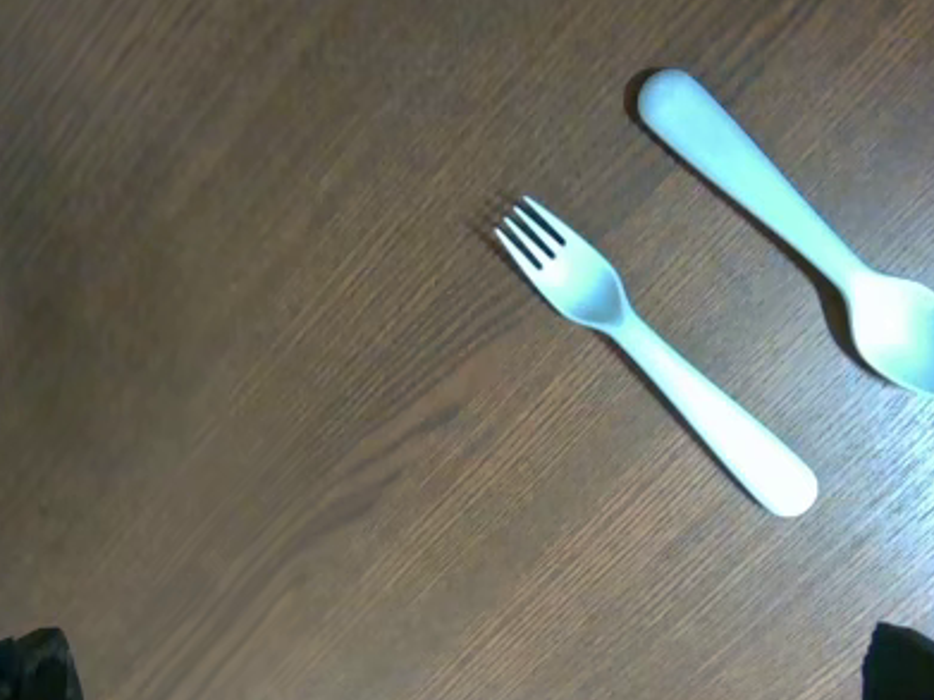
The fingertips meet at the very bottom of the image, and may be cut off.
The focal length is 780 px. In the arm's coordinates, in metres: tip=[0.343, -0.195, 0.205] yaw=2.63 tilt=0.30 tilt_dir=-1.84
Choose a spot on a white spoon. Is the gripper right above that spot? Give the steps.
White spoon: pixel (913, 340)
Spot straight below the gripper: (495, 403)
Offset right in the picture ≈ 0.154 m
Offset up in the picture ≈ 0.028 m
Picture right, in the arm's axes = (cos(yaw), sin(yaw)) = (cos(2.63), sin(2.63)) = (-0.872, 0.490)
Picture up, in the arm's axes = (-sin(yaw), cos(yaw)) = (-0.490, -0.872)
Move = offset right · picture right + offset up · picture up = 0.154 · (-0.872, 0.490) + 0.028 · (-0.490, -0.872) = (-0.148, 0.051) m
Target = tip + move = (0.343, -0.195) + (-0.148, 0.051) = (0.195, -0.144) m
Length of the move = √((-0.148)² + 0.051²) = 0.157 m
Lined up (within 0.02 m)? 0.157 ≥ 0.02, so no
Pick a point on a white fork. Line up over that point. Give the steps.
White fork: pixel (562, 263)
Spot straight below the gripper: (495, 403)
Offset right in the picture ≈ 0.026 m
Offset up in the picture ≈ 0.055 m
Picture right, in the arm's axes = (cos(yaw), sin(yaw)) = (cos(2.63), sin(2.63)) = (-0.872, 0.490)
Picture up, in the arm's axes = (-sin(yaw), cos(yaw)) = (-0.490, -0.872)
Move = offset right · picture right + offset up · picture up = 0.026 · (-0.872, 0.490) + 0.055 · (-0.490, -0.872) = (-0.050, -0.035) m
Target = tip + move = (0.343, -0.195) + (-0.050, -0.035) = (0.293, -0.230) m
Length of the move = √((-0.050)² + (-0.035)²) = 0.061 m
Already lined up (within 0.02 m)? 0.061 ≥ 0.02, so no
